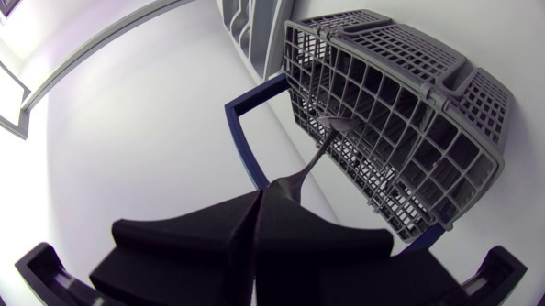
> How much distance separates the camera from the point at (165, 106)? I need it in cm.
approximately 75.8 centimetres
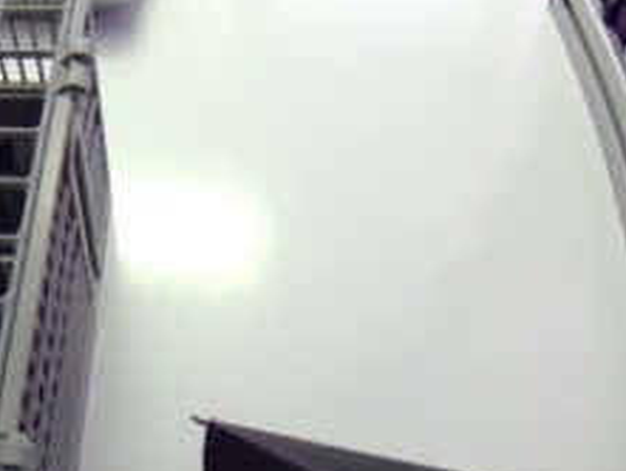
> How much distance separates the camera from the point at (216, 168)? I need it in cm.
approximately 28.9 centimetres
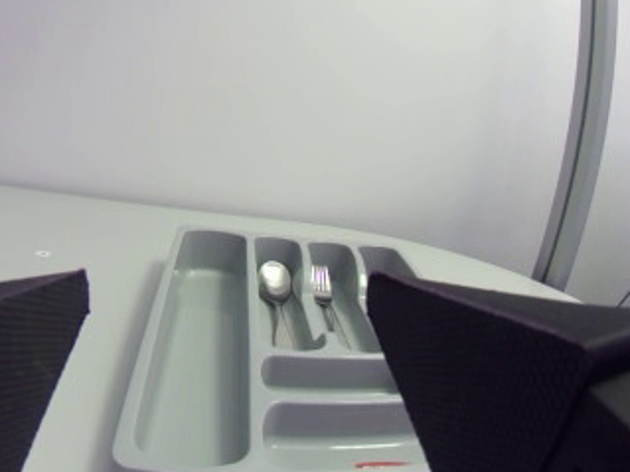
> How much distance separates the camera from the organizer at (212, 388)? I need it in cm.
approximately 35.3 centimetres
